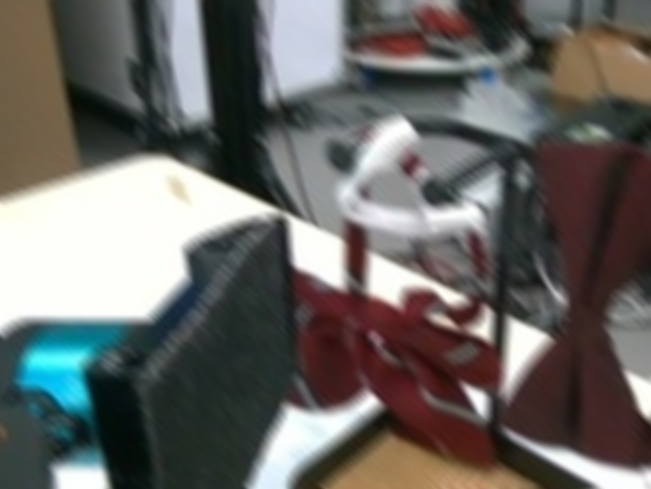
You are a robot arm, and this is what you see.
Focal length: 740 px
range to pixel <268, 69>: 5 ft
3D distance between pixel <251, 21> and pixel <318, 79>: 4 ft
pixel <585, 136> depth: 5 ft
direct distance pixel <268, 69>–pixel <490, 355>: 4 ft
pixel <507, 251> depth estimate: 1 ft
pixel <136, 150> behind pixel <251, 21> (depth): 3 ft
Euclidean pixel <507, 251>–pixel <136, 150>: 7 ft
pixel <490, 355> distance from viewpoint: 1 ft
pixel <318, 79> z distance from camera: 9 ft
